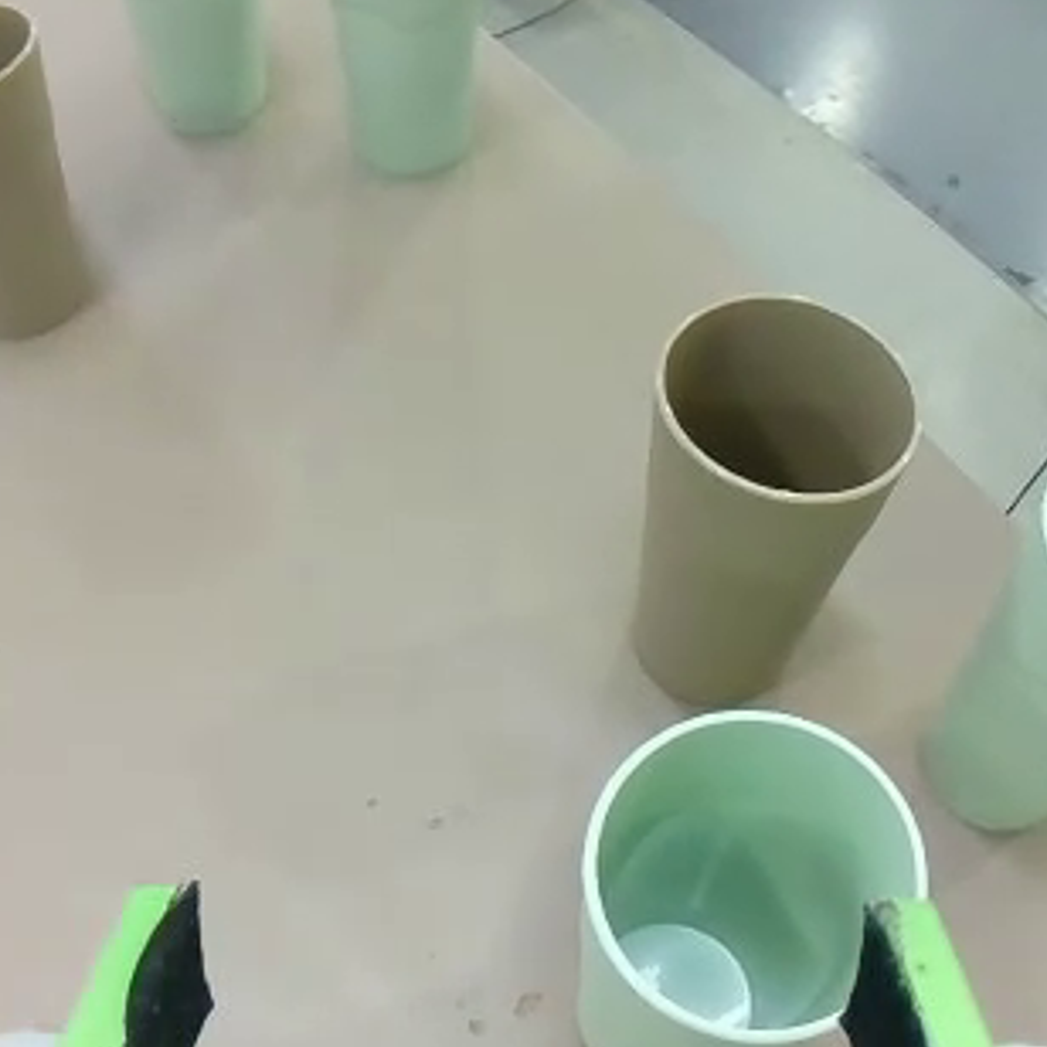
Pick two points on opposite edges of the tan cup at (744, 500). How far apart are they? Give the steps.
True size ≈ 7.6 cm
Opposite edges: (648, 489), (875, 516)
Size in the image = √((875 − 648)² + (516 − 489)²) = 229 px
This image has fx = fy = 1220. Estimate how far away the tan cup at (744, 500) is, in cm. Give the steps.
Distance from the camera = focal length × true size ÷ size in the image = 1220 × 7.6 ÷ 229 = 40.5 cm
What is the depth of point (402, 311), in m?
0.617
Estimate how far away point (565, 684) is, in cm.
50.0
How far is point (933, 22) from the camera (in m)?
2.394
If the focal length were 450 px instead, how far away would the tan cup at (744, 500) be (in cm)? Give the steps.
Distance from the camera = focal length × true size ÷ size in the image = 450 × 7.6 ÷ 229 = 14.9 cm
